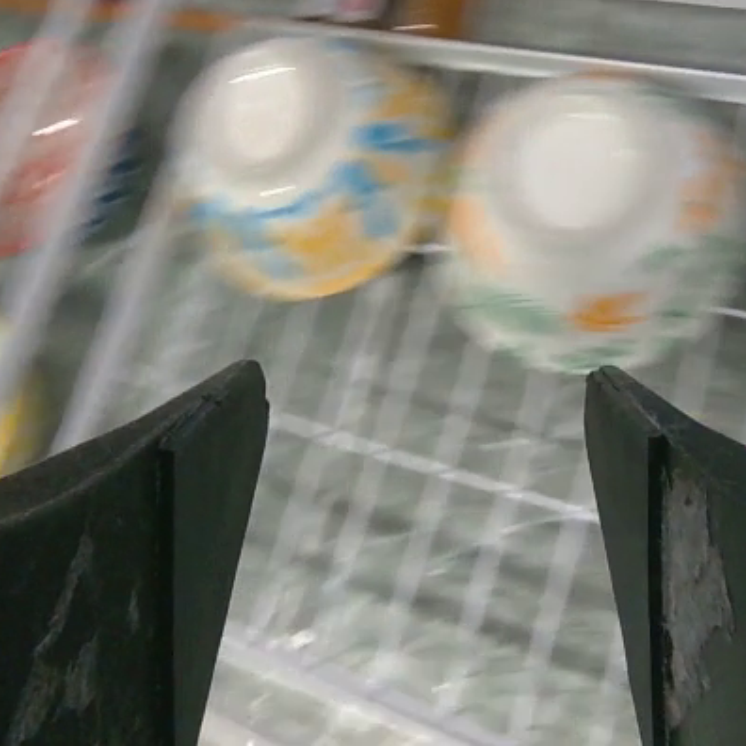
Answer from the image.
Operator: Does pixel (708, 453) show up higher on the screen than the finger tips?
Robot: No.
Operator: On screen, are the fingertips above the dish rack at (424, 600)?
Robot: Yes.
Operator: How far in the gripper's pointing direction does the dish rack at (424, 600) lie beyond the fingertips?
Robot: 16 millimetres.
